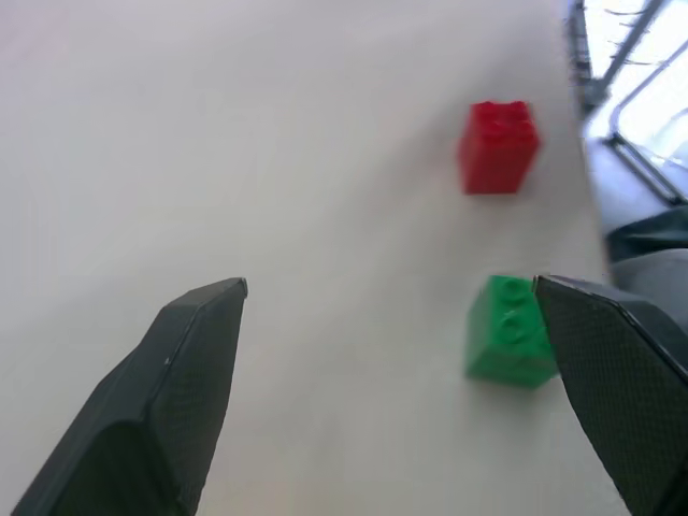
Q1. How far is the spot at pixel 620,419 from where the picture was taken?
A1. 7.0 centimetres or so.

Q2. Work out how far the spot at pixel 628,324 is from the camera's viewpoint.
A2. Around 6.9 centimetres.

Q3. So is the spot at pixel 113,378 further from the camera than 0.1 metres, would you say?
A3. nope

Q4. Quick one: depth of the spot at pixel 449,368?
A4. Looks like 16.6 centimetres.

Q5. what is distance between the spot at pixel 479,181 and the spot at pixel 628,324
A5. I'd say 15.8 centimetres.

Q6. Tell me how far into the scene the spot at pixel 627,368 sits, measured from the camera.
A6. Close to 6.8 centimetres.

